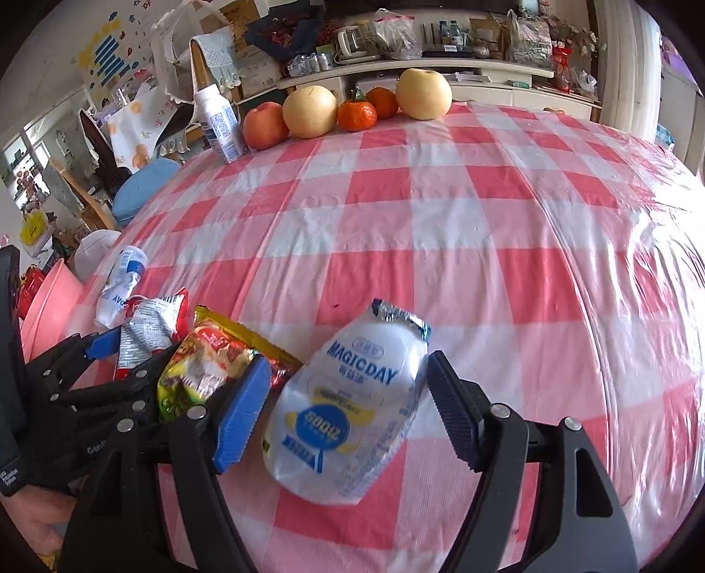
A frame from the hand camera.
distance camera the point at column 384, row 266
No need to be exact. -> 0.17 meters
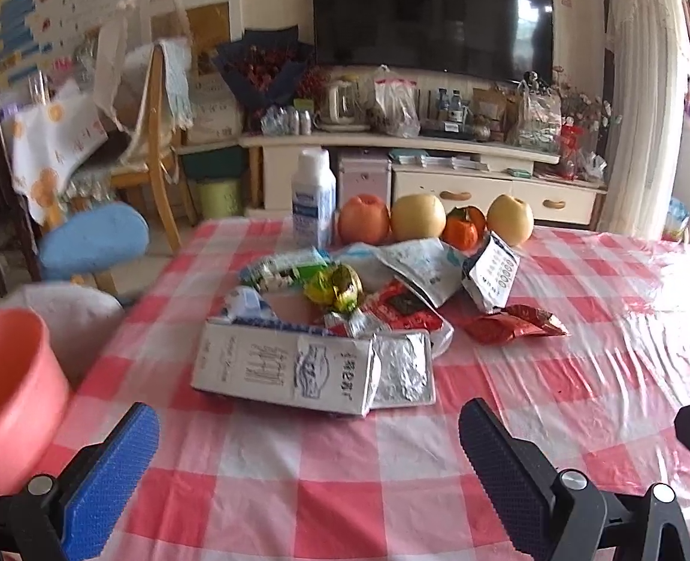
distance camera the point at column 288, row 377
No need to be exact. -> 0.25 meters
